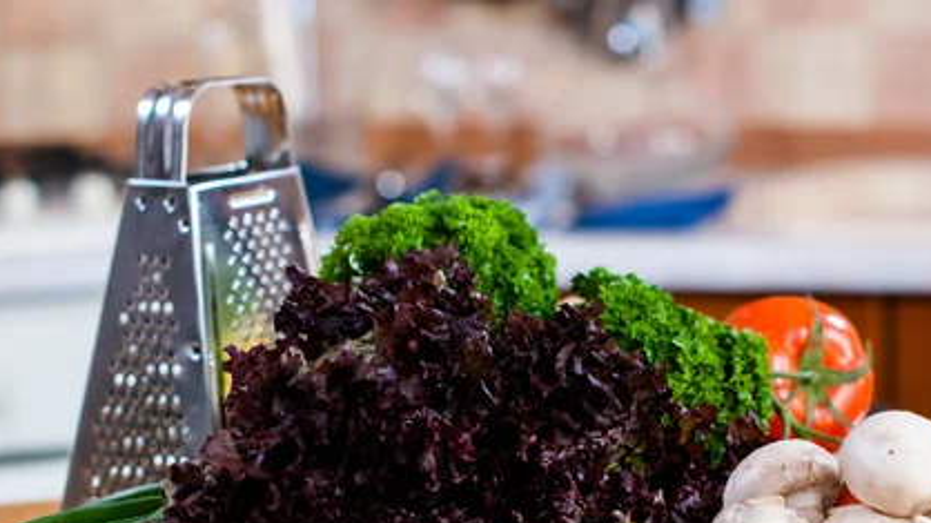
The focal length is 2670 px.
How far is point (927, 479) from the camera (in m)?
0.819
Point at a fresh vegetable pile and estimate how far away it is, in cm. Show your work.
Pixel: (451, 479)
Opposite edges: (179, 466), (718, 501)
Size in the image = √((718 − 179)² + (501 − 466)²) = 540 px
True size ≈ 17.5 cm
Distance = focal length × true size / size in the image = 2670 × 17.5 / 540 = 86.5 cm
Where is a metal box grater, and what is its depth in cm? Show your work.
Pixel: (188, 283)
Opposite edges: (108, 492), (259, 79)
Size in the image = √((259 − 108)² + (492 − 79)²) = 440 px
True size ≈ 16.7 cm
Distance = focal length × true size / size in the image = 2670 × 16.7 / 440 = 101.3 cm
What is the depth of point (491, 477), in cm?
86.5
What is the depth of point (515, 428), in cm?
86.4
